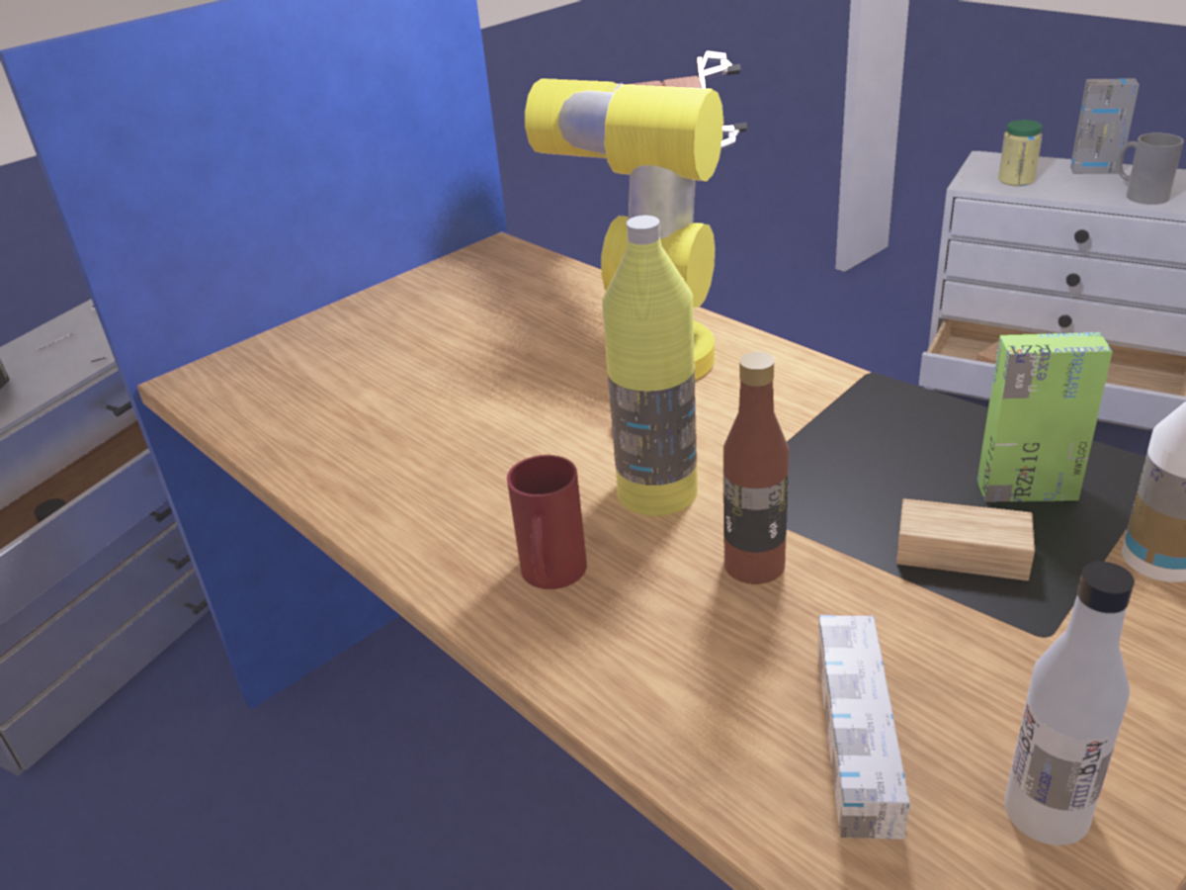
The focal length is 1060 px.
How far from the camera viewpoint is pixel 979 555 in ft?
3.244

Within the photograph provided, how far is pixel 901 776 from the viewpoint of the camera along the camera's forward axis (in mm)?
771

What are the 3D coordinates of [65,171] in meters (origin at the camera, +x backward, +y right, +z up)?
(-1.275, -0.637, 0.330)

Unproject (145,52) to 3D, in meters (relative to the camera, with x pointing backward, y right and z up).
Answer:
(-1.288, -0.546, 0.478)

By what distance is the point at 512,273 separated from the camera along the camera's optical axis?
1641 mm

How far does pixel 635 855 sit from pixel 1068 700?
0.947 meters

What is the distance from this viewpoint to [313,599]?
1795mm

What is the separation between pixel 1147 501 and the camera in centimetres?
95.3

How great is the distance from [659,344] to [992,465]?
36.5 centimetres

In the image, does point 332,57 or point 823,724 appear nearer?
point 823,724

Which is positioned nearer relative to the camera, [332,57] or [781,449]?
[781,449]

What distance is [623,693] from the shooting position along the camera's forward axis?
3.000 ft

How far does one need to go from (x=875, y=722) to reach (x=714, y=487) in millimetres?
384

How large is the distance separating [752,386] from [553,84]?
74.4 centimetres

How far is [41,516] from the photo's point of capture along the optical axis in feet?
5.544

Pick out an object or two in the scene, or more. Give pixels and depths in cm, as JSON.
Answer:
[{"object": "box", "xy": [1042, 415], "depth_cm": 102.7}, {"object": "block", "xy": [966, 539], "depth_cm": 98.8}]

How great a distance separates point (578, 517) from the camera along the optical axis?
1009 millimetres

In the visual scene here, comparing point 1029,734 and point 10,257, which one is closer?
point 1029,734
